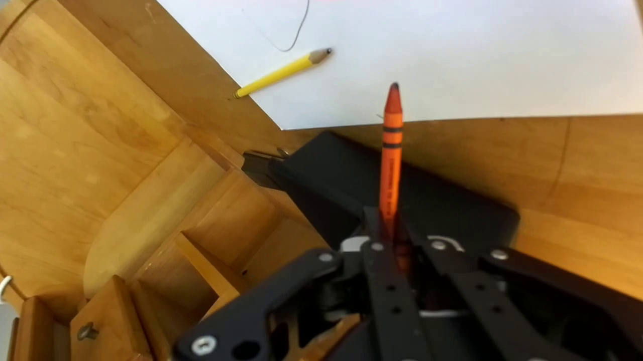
The photo places the surface at (238,343) at a depth of 8.4 cm.
Of the surface at (555,330) and the surface at (439,66), the one in front from the camera's view is the surface at (555,330).
In this image, the depth of the surface at (50,104) is roughly 53.3 cm.
Along the depth axis, the surface at (509,169) lies beyond the surface at (582,295) by 7.9 cm.
The depth of the surface at (36,300) is 57.0 cm.
